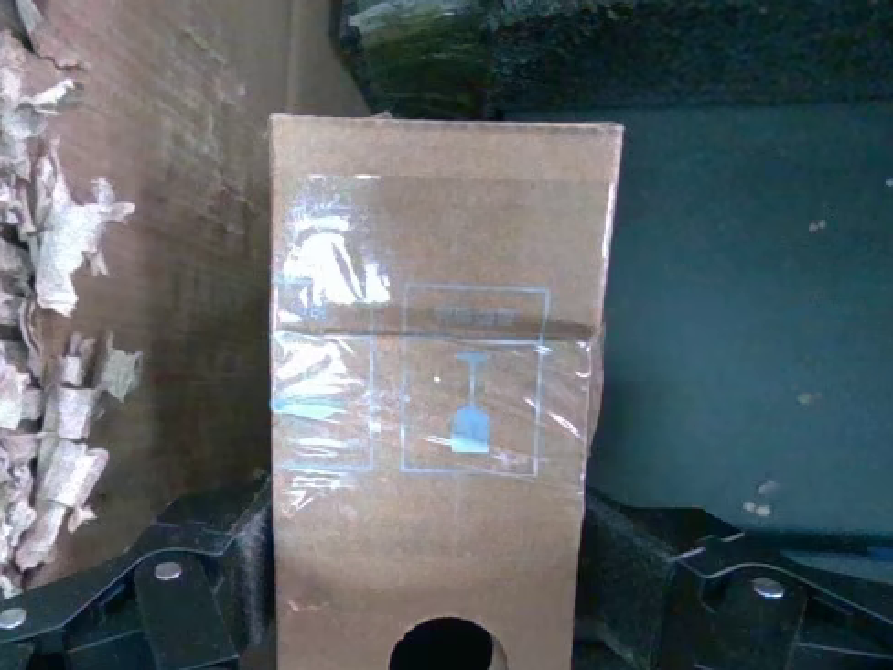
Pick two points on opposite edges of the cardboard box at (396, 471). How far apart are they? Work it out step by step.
Actual size ~ 5.5 cm
Edges: (272, 468), (583, 476)
Size in the image = sqrt((583 - 272)**2 + (476 - 468)**2) = 311 px
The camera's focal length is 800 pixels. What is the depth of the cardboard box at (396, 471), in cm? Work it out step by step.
Distance = focal length * actual size / size in the image = 800 * 5.5 / 311 = 14.1 cm
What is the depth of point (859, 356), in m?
0.303
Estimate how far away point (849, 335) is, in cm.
30.2
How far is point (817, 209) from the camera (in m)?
0.296
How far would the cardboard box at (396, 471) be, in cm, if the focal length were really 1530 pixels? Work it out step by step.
Distance = focal length * actual size / size in the image = 1530 * 5.5 / 311 = 27.1 cm
